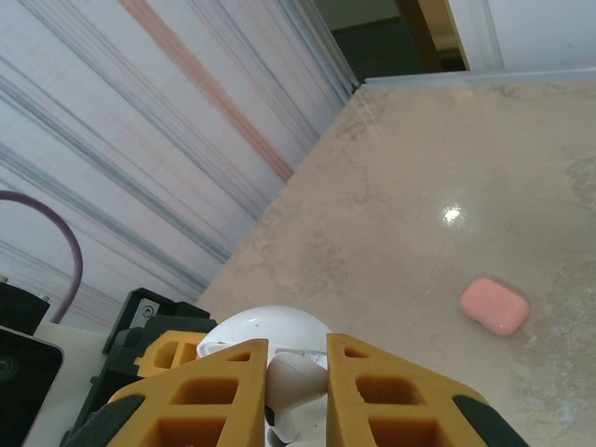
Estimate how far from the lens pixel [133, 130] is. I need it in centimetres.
It's roughly 61.5 cm from the lens.
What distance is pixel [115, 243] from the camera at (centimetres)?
The camera is 63.9 cm from pixel [115, 243].
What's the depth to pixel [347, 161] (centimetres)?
It's about 67.0 cm away.
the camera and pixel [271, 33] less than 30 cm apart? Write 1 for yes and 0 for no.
0
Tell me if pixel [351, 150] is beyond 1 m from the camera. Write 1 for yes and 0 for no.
0
